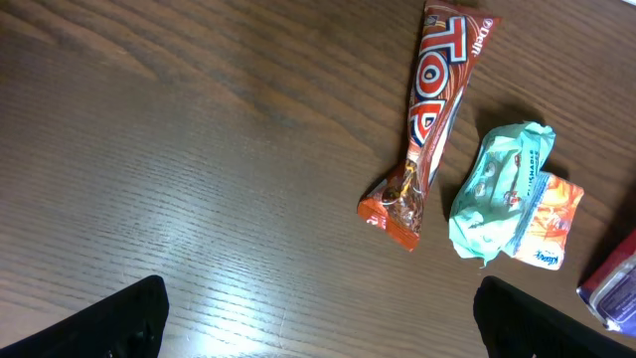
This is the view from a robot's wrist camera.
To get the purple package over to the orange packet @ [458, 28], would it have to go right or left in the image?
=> Left
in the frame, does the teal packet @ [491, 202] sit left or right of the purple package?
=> Left
